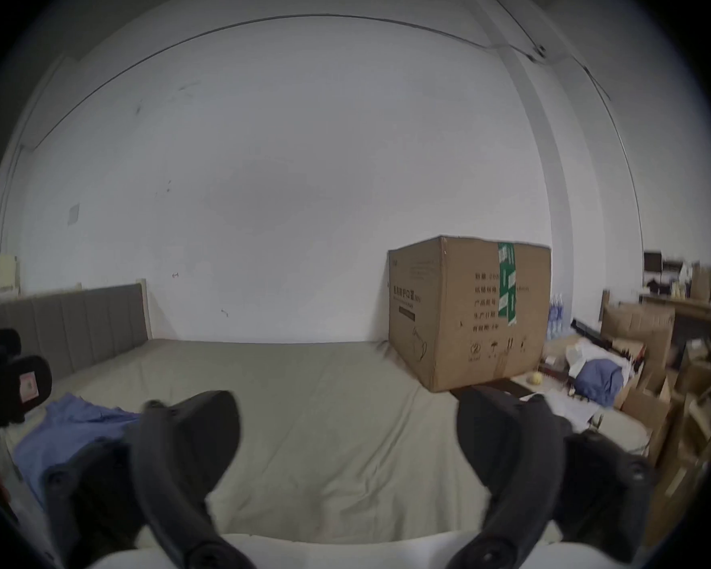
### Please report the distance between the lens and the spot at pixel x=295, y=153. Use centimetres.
Around 116 centimetres.

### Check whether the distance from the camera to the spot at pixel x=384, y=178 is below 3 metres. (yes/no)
Yes.

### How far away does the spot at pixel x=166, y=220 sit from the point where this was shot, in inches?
Around 42 inches.

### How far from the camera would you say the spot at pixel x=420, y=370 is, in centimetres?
Around 78 centimetres.

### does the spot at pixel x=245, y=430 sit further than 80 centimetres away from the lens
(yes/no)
No.

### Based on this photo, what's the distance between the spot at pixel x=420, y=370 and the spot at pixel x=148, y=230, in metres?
Around 1.74 metres.

